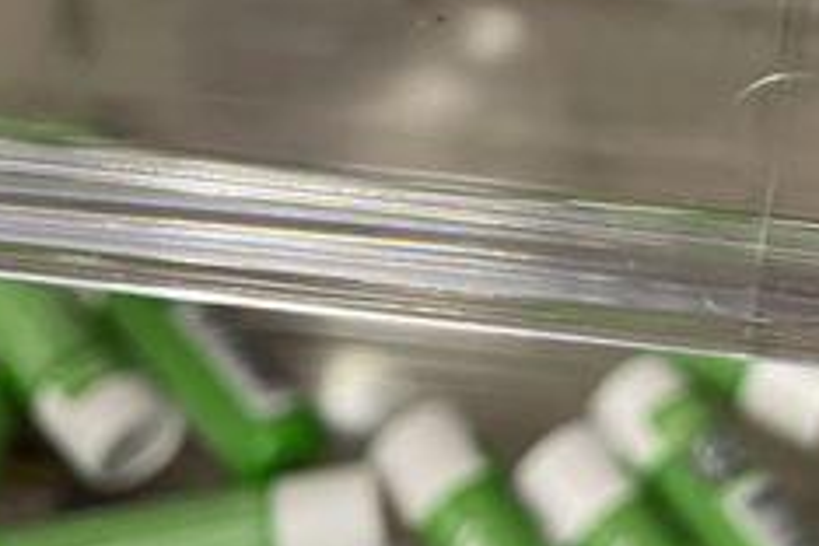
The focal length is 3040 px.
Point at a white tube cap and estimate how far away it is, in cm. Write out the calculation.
Pixel: (113, 428)
Endpoints: (33, 414), (180, 442)
Size in the image = √((180 − 33)² + (442 − 414)²) = 150 px
Actual size ≈ 2.2 cm
Depth = focal length × actual size ÷ size in the image = 3040 × 2.2 ÷ 150 = 44.6 cm
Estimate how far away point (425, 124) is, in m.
0.370
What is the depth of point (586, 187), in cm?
36.3
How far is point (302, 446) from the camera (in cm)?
44.1
